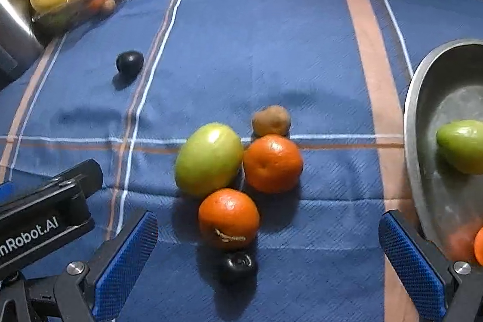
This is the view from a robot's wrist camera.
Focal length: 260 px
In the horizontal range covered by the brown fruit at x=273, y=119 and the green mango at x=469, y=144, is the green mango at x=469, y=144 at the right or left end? right
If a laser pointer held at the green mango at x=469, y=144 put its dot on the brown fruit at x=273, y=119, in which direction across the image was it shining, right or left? left
